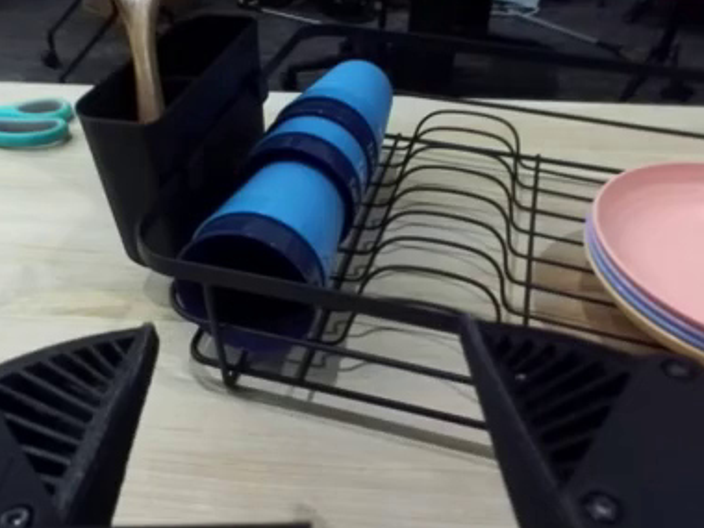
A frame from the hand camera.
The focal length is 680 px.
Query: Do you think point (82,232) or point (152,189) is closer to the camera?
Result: point (152,189)
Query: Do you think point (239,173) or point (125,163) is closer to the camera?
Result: point (125,163)
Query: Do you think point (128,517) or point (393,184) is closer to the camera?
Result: point (128,517)
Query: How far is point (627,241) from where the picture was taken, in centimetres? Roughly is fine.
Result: about 42 cm
